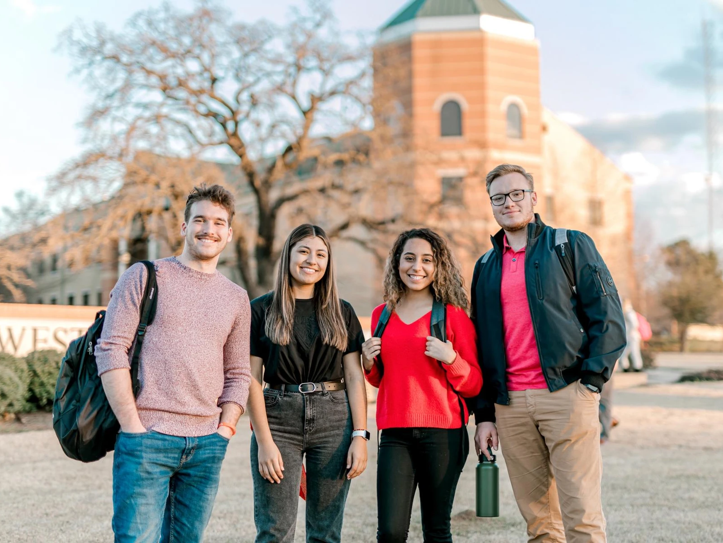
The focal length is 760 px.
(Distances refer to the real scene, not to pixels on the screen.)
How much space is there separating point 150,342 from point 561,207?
3339cm

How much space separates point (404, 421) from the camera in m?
3.84

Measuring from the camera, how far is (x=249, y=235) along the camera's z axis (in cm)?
2137

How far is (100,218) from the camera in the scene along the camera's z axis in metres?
18.5

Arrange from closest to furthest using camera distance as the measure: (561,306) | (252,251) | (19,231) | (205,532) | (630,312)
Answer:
1. (561,306)
2. (205,532)
3. (630,312)
4. (19,231)
5. (252,251)

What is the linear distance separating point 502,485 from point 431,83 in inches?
1080

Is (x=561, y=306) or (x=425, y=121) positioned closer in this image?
(x=561, y=306)

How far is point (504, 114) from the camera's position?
33.7 m

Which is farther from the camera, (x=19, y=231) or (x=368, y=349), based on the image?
(x=19, y=231)

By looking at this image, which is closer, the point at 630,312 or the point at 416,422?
the point at 416,422

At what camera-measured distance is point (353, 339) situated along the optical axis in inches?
154

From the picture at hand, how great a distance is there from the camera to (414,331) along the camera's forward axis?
4.00 m

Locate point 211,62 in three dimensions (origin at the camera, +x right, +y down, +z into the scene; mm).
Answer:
(-3813, -5307, 19359)

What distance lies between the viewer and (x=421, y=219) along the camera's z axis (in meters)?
21.0

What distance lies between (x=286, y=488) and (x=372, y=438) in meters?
7.27

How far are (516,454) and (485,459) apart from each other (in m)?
0.20

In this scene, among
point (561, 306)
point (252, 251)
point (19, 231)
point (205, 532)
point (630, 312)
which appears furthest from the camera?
point (252, 251)

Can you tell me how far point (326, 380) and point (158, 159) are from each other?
623 inches

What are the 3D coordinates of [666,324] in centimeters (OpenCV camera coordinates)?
(2279, 397, 5750)

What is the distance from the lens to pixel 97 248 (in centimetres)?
1863

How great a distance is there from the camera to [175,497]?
3.43 metres

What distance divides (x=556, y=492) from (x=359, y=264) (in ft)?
103

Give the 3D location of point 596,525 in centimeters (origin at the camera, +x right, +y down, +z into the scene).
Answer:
(114, 123, 373)
